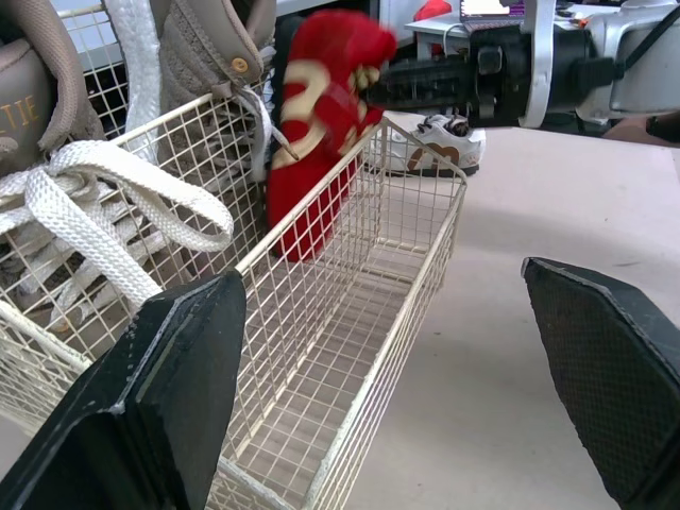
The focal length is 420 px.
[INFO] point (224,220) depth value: 17.8cm.
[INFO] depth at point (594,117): 24.8cm.
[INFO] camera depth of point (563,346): 8.4cm.
